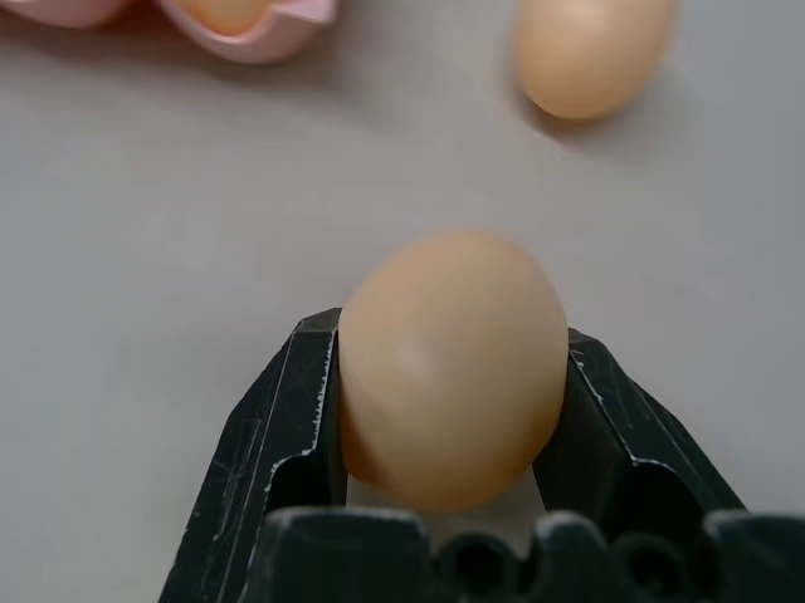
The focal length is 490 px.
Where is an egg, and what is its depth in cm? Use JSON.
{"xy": [454, 329], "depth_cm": 6.8}
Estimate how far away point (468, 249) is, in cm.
7.6
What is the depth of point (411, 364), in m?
0.068
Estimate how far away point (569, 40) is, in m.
0.122
